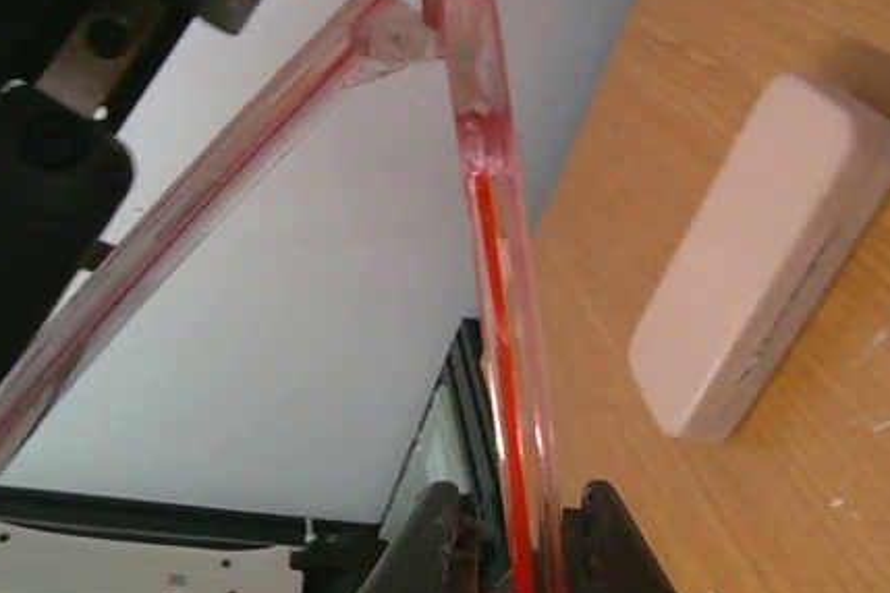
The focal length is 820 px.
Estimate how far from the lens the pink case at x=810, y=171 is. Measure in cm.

31.1 centimeters

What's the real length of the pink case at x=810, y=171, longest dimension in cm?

16.3 centimeters

